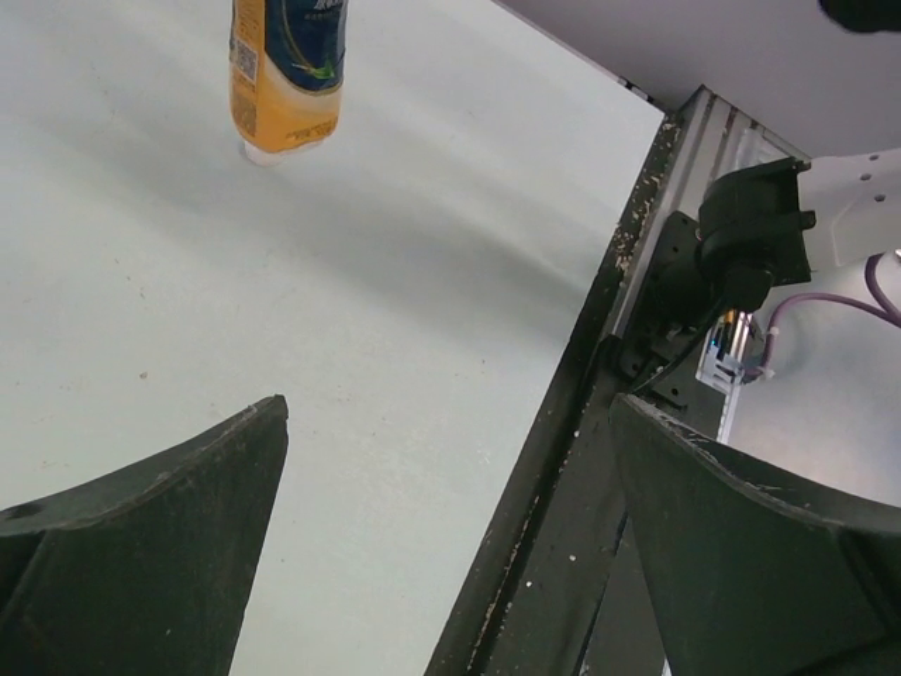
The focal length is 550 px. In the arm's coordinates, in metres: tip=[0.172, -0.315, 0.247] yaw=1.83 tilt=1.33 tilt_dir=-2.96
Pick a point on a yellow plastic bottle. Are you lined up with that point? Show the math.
Yellow plastic bottle: at (286, 45)
Where the gripper would land if lowered straight down: (349, 518)
Offset right in the picture ≈ -0.068 m
Offset up in the picture ≈ 0.221 m
Picture right, in the arm's axes = (cos(yaw), sin(yaw)) = (cos(1.83), sin(1.83)) = (-0.256, 0.967)
Picture up, in the arm's axes = (-sin(yaw), cos(yaw)) = (-0.967, -0.256)
Move = offset right · picture right + offset up · picture up = -0.068 · (-0.256, 0.967) + 0.221 · (-0.967, -0.256) = (-0.196, -0.122) m
New position = tip + move = (0.172, -0.315) + (-0.196, -0.122) = (-0.024, -0.437) m
Length of the move = √((-0.196)² + (-0.122)²) = 0.231 m
Lined up (within 0.02 m)? 0.231 ≥ 0.02, so no
